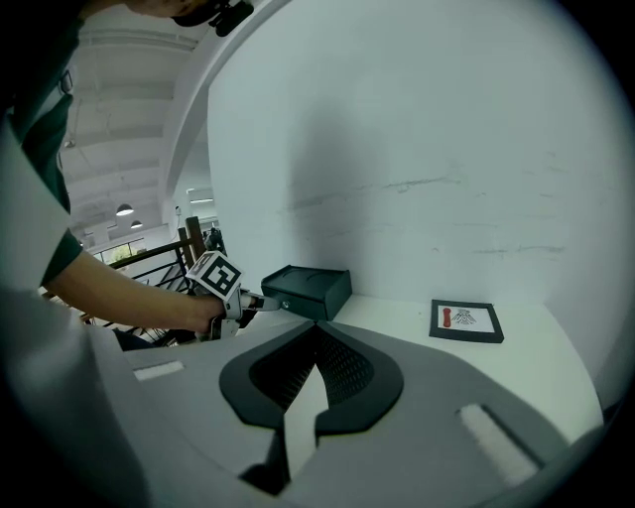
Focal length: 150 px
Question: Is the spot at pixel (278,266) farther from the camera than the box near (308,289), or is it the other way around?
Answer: the spot at pixel (278,266)

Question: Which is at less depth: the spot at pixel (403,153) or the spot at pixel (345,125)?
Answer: the spot at pixel (403,153)

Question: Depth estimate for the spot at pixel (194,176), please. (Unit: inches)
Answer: 129.0 inches

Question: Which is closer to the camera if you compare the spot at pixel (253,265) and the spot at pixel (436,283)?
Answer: the spot at pixel (436,283)

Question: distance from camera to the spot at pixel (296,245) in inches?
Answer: 20.0 inches

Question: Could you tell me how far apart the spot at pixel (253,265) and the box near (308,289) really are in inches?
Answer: 17.4 inches

